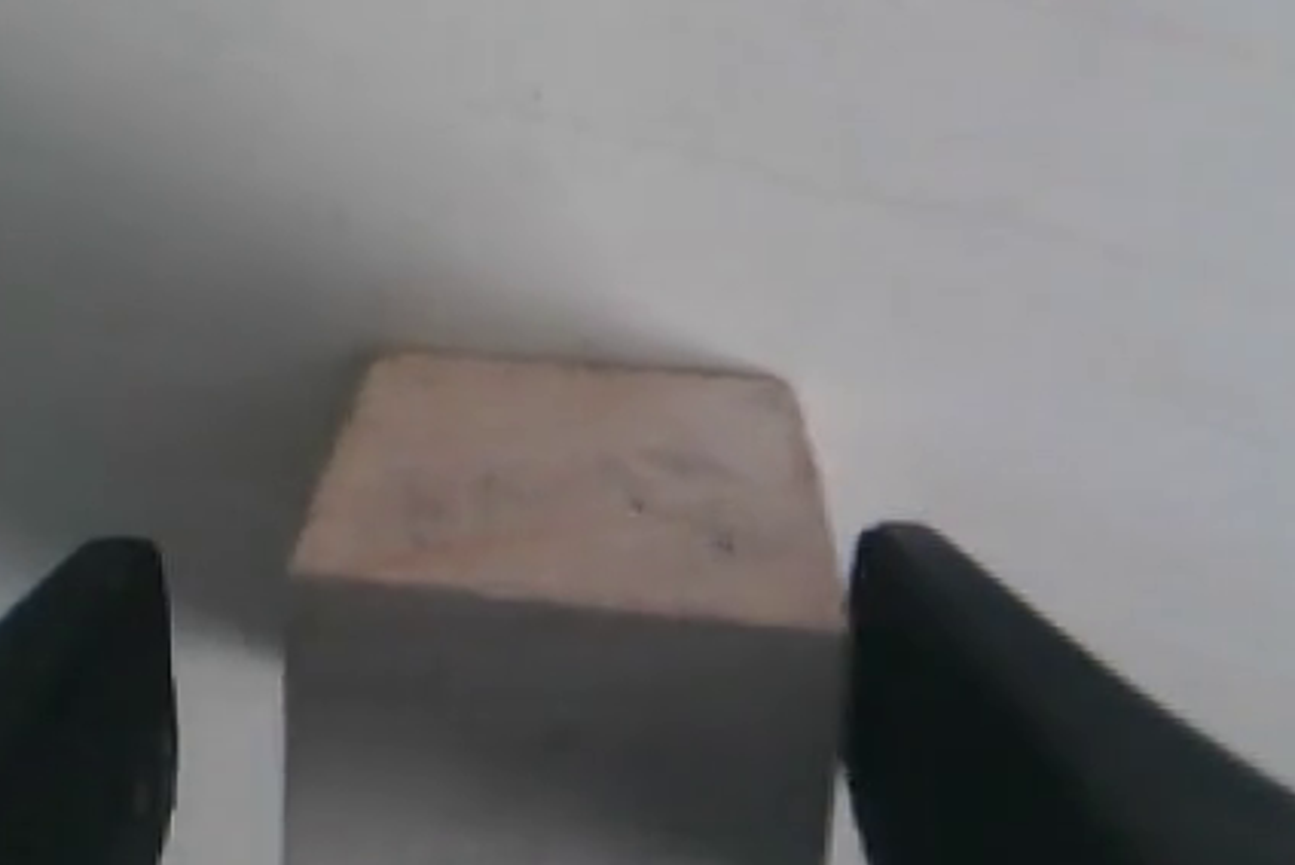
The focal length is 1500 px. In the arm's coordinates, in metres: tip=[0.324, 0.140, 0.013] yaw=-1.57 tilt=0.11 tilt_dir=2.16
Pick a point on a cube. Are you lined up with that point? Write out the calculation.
Cube: at (572, 670)
Spot straight below the gripper: (510, 651)
Error right in the picture ≈ 0.005 m
Error up in the picture ≈ 0.009 m
Picture right, in the arm's axes = (cos(yaw), sin(yaw)) = (cos(-1.57), sin(-1.57)) = (0.001, -1.000)
Picture up, in the arm's axes = (-sin(yaw), cos(yaw)) = (1.000, 0.001)
Move = error right × picture right + error up × picture up = 0.005 × (0.001, -1.000) + 0.009 × (1.000, 0.001) = (0.009, -0.005) m
New position = tip + move = (0.324, 0.140) + (0.009, -0.005) = (0.333, 0.135) m
Distance to move = √(0.009² + (-0.005)²) = 0.010 m
Lined up (within 0.02 m)? 0.010 < 0.02, so yes
